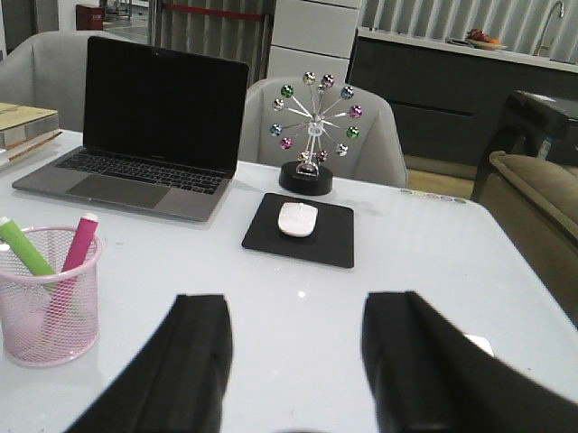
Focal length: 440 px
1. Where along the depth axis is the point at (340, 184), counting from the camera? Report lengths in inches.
35.7in, roughly.
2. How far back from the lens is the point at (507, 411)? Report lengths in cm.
The point at (507, 411) sits about 6.8cm away.
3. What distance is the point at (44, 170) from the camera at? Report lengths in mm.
Close to 736mm.
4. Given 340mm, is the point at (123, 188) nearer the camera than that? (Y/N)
N.
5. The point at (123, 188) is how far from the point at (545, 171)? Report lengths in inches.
approx 52.0in
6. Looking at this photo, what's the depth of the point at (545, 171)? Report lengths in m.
About 1.447m from the camera.
